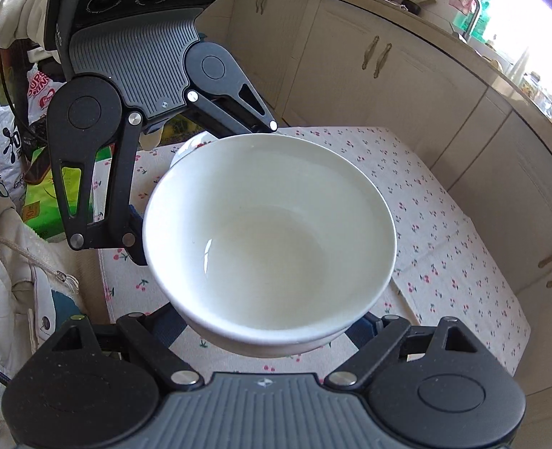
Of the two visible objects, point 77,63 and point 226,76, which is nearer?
point 77,63

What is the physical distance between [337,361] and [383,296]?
0.098 metres

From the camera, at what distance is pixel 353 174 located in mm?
127

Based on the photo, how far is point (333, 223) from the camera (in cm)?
13.4

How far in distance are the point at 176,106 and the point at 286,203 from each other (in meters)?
0.092

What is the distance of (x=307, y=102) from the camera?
3.615 feet

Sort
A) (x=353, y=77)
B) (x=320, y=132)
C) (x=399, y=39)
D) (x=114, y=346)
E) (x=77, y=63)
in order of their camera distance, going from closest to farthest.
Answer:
(x=114, y=346) < (x=77, y=63) < (x=320, y=132) < (x=399, y=39) < (x=353, y=77)

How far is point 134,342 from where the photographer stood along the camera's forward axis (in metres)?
0.066

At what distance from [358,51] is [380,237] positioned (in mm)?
938

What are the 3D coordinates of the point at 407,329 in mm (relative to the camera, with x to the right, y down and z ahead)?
(46, 36, 81)

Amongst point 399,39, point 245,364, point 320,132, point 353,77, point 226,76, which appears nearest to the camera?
point 226,76

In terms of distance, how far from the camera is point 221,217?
13.9 centimetres

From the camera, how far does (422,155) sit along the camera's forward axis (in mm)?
710

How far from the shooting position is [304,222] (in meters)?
0.142

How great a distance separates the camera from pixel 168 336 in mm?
99

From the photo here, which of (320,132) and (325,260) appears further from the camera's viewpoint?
(320,132)

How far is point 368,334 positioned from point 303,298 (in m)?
0.037

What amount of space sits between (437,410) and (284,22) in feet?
4.634

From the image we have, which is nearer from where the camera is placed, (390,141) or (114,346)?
(114,346)

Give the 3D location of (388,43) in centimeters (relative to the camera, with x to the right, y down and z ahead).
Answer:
(36.4, -58.4, 65.9)

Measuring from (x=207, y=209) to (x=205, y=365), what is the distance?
0.144 m

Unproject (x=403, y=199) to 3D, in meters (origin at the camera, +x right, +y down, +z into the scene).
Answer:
(0.213, -0.044, 0.409)

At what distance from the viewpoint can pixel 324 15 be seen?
2.676ft
